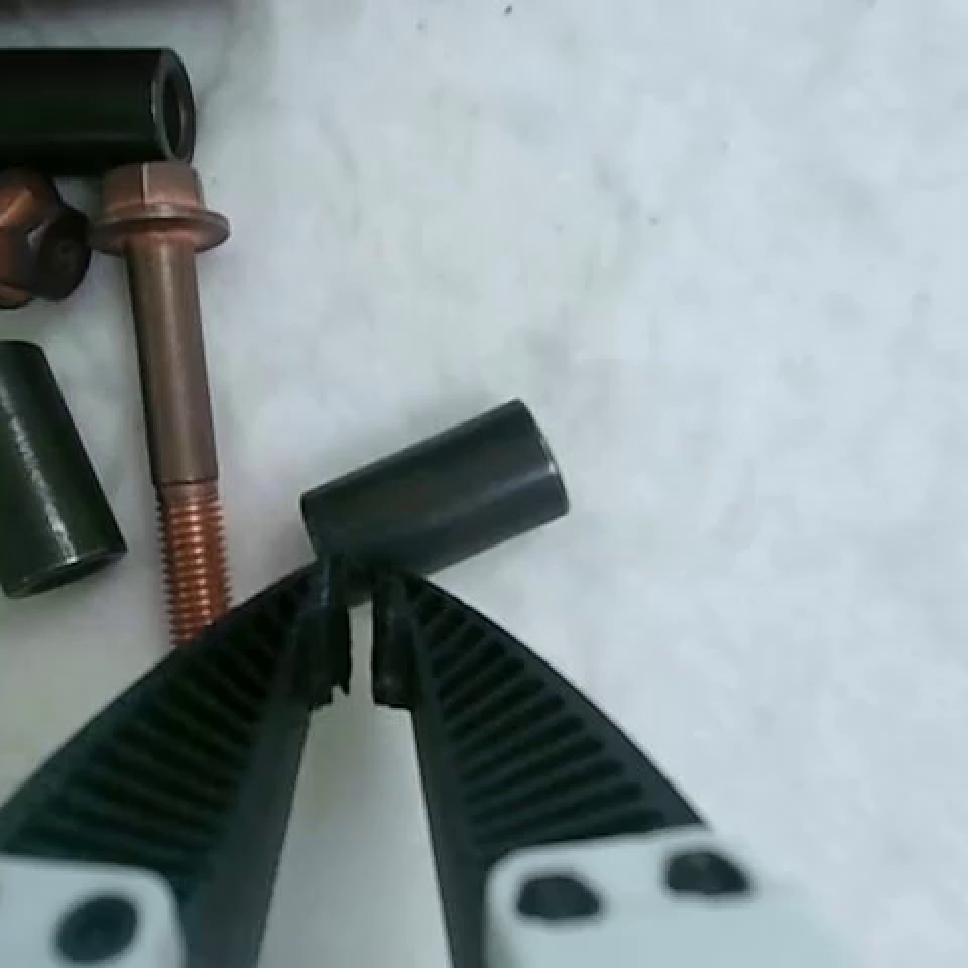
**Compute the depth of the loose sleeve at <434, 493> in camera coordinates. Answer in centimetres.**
Its depth is about 12.0 cm.

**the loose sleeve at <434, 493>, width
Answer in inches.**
That'd be about 0.7 in.

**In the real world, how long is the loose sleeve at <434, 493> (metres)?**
Roughly 0.034 m.

